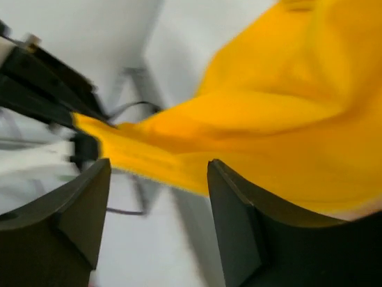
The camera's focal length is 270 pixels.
Query: Say whether the arm needs to shift left or right to align with the yellow jacket at (270, 133).
a) right
b) left
Result: a
Query: How far in the gripper's pointing direction does the yellow jacket at (270, 133) lie beyond the fingertips?
a) 0.109 meters
b) 0.075 meters
Result: b
